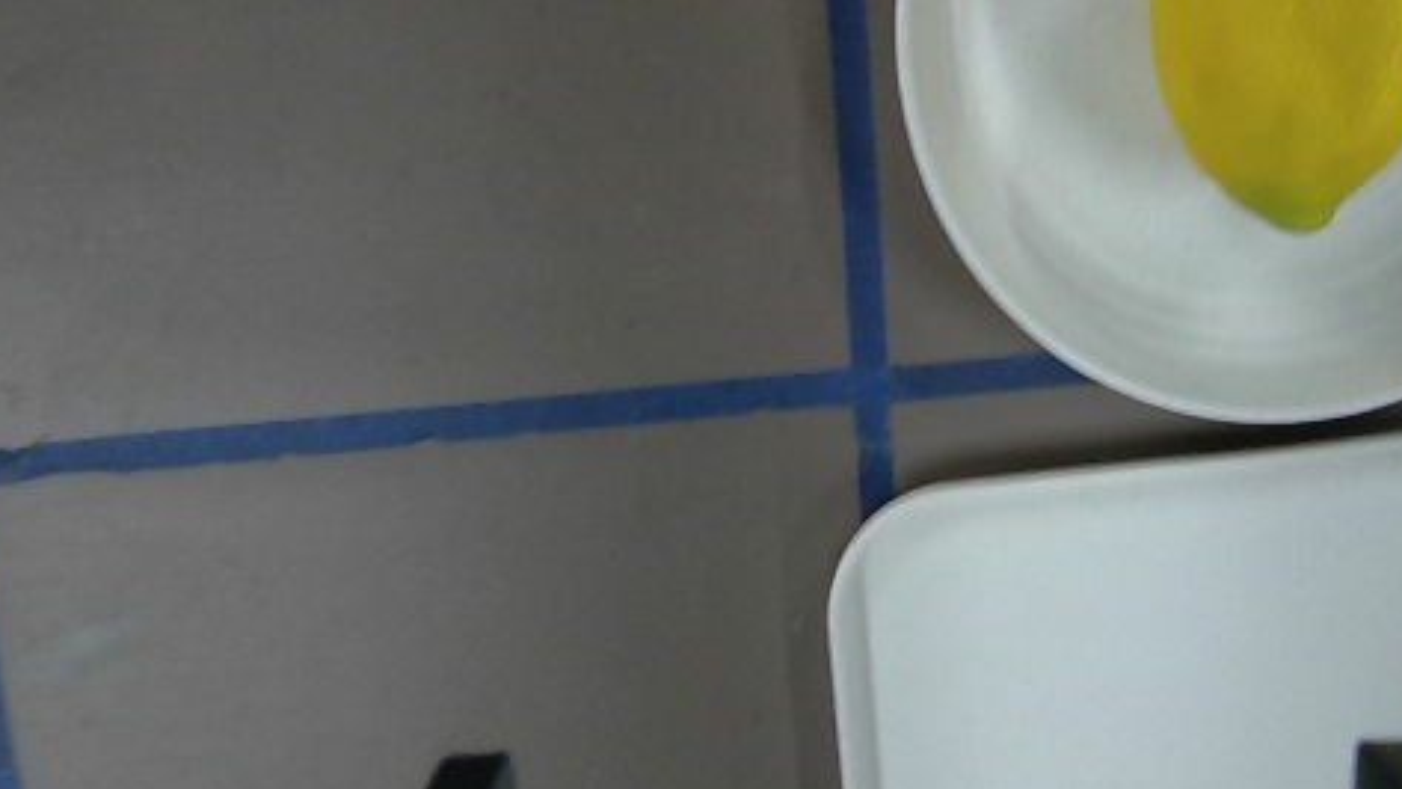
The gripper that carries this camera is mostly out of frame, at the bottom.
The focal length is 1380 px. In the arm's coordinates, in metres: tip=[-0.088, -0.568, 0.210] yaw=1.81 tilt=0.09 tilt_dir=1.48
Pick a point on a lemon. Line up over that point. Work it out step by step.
Lemon: at (1296, 7)
Going straight down, the gripper lands at: (805, 391)
Gap right in the picture ≈ 0.104 m
Gap up in the picture ≈ 0.094 m
Picture right, in the arm's axes = (cos(yaw), sin(yaw)) = (cos(1.81), sin(1.81)) = (-0.237, 0.972)
Picture up, in the arm's axes = (-sin(yaw), cos(yaw)) = (-0.972, -0.237)
Move = gap right * picture right + gap up * picture up = 0.104 * (-0.237, 0.972) + 0.094 * (-0.972, -0.237) = (-0.116, 0.079) m
Target = tip + move = (-0.088, -0.568) + (-0.116, 0.079) = (-0.204, -0.489) m
Length of the move = sqrt((-0.116)^2 + 0.079^2) = 0.140 m
Already lined up (within 0.02 m)? 0.140 >= 0.02, so no
